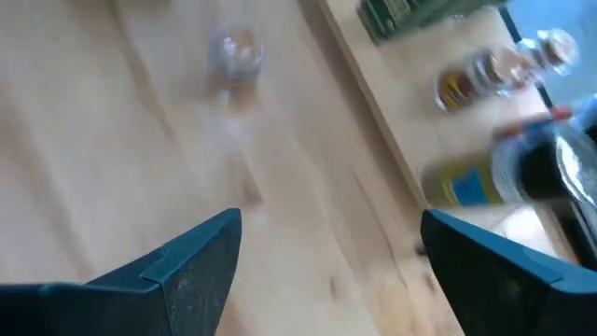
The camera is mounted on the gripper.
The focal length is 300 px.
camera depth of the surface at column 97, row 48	9 in
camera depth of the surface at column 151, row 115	9 in
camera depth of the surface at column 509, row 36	13 in
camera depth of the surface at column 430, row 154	10 in
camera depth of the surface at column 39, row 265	8 in
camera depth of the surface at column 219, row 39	10 in
